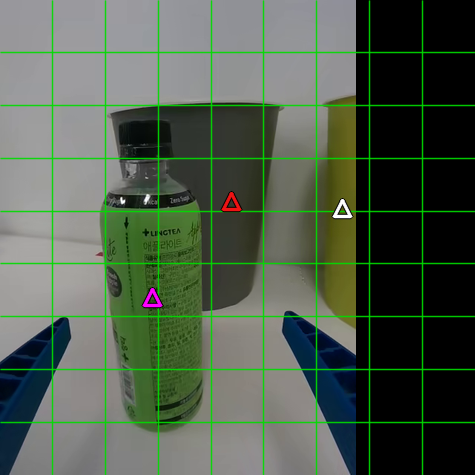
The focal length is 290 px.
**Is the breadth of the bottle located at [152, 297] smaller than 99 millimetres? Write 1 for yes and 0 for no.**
1

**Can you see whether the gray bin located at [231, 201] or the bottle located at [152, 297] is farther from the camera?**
The gray bin

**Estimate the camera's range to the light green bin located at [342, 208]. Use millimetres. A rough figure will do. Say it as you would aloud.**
Two hundred ninety millimetres

